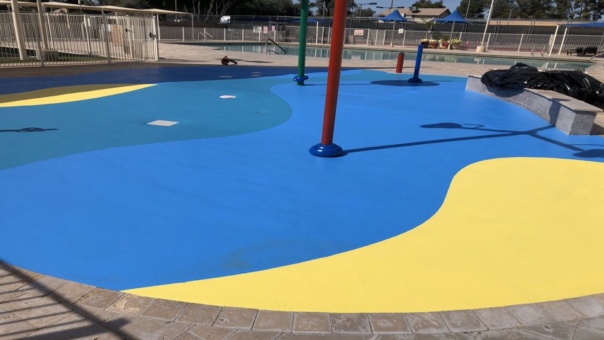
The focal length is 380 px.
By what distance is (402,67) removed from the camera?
19281 mm

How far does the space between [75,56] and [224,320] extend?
69.4 feet

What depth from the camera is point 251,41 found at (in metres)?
40.2

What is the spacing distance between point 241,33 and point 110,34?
23456 mm

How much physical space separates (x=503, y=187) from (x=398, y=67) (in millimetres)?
14414

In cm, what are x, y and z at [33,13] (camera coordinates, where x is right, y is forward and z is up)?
(-1067, 1512, 620)

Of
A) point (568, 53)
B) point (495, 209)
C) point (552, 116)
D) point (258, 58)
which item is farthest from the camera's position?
point (568, 53)

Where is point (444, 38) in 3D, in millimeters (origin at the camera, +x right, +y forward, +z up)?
(15861, 42438, 14671)

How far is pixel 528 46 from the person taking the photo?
39.1m

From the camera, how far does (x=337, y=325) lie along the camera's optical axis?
2717 mm

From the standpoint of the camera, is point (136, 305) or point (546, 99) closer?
point (136, 305)

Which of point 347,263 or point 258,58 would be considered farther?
point 258,58

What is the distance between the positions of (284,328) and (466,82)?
52.3 ft

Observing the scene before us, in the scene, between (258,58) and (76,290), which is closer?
(76,290)

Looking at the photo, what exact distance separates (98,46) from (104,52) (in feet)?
12.1

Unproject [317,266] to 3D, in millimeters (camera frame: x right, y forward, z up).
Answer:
(141, 3480, -882)

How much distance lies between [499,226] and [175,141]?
5.31m

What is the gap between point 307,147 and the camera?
687 centimetres

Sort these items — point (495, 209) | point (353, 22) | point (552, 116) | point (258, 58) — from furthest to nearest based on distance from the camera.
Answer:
point (353, 22) → point (258, 58) → point (552, 116) → point (495, 209)

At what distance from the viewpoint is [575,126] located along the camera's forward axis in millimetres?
8453

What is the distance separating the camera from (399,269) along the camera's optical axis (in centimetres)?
349

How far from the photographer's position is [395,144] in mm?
7324

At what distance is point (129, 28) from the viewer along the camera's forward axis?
18719mm
